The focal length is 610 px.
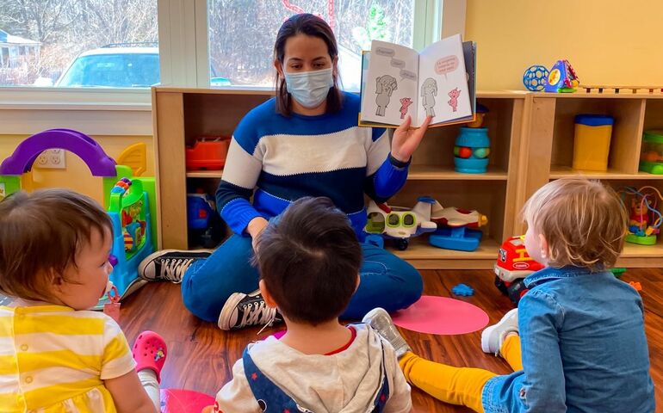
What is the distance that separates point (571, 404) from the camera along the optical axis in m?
1.00

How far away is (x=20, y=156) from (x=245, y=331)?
43.5 inches

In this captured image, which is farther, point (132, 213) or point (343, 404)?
point (132, 213)

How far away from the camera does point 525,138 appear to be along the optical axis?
2211 millimetres

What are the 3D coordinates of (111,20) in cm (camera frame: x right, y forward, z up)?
(-88, 245, 75)

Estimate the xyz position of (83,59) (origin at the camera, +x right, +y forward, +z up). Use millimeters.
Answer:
(-1010, 2480, 597)

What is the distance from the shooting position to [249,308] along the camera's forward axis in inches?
65.6

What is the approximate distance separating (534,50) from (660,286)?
1020mm

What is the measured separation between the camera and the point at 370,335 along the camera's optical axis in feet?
2.95

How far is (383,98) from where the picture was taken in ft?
5.63

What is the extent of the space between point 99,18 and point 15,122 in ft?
1.73

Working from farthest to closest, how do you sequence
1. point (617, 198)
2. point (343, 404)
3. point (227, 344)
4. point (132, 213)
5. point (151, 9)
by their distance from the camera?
point (151, 9) > point (132, 213) > point (227, 344) > point (617, 198) > point (343, 404)

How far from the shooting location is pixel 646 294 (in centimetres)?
205

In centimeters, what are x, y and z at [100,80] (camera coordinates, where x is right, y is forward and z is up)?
(-95, 250, 52)

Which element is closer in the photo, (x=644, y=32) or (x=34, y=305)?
(x=34, y=305)

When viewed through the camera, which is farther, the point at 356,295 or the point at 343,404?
the point at 356,295

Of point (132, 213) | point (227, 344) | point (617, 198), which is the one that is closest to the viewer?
point (617, 198)

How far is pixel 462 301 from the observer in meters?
1.96

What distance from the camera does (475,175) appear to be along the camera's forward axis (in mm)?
2264

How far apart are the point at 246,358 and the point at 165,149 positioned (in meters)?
1.45

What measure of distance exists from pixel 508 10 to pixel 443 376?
164 cm

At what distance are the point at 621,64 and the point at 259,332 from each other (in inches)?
72.8

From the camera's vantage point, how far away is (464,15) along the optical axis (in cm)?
239
